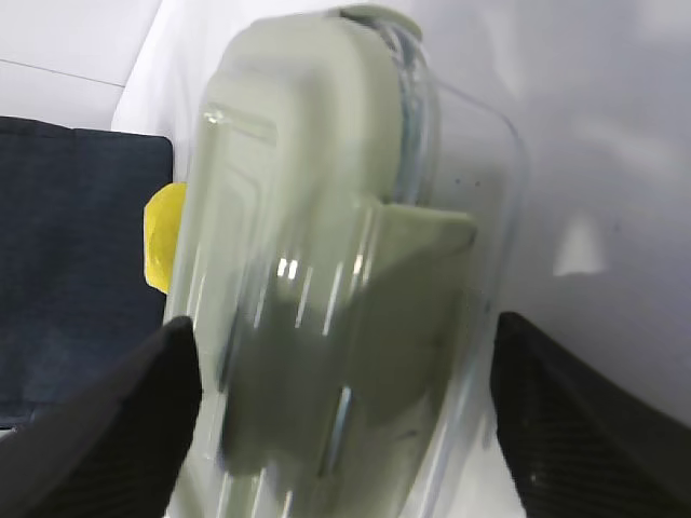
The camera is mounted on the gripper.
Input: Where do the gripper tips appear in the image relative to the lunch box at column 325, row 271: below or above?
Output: below
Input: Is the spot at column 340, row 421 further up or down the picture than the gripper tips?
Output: down
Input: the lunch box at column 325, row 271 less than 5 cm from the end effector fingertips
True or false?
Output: true
